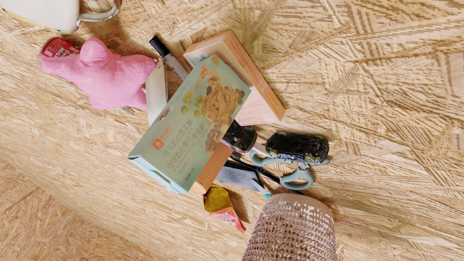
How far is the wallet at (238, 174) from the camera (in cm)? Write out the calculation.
Edges: (218, 173), (260, 184)
Real size ~ 10.1 cm
Apparent size = sqrt((260 - 218)**2 + (184 - 173)**2) = 43 px
Focal length ~ 330 px
Distance from the camera = focal length * real size / apparent size = 330 * 10.1 / 43 = 77.5 cm
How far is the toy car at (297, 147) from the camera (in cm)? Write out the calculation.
Edges: (266, 144), (329, 150)
Real size ~ 10.3 cm
Apparent size = sqrt((329 - 266)**2 + (150 - 144)**2) = 63 px
Distance from the camera = focal length * real size / apparent size = 330 * 10.3 / 63 = 54.0 cm
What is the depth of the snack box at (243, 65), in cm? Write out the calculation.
Edges: (204, 39), (262, 124)
Real size ~ 15.3 cm
Apparent size = sqrt((262 - 204)**2 + (124 - 39)**2) = 103 px
Distance from the camera = focal length * real size / apparent size = 330 * 15.3 / 103 = 49.0 cm
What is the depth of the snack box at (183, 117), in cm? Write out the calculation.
Edges: (234, 71), (154, 178)
Real size ~ 17.2 cm
Apparent size = sqrt((234 - 154)**2 + (178 - 71)**2) = 134 px
Distance from the camera = focal length * real size / apparent size = 330 * 17.2 / 134 = 42.4 cm
